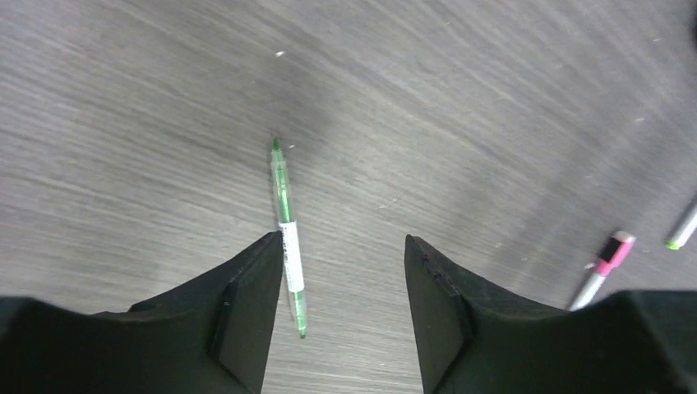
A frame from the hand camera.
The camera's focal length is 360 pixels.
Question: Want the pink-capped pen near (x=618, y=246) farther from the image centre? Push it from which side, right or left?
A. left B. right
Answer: A

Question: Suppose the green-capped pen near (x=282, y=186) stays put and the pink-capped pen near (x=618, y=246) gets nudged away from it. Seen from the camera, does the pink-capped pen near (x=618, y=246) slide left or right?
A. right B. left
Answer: A

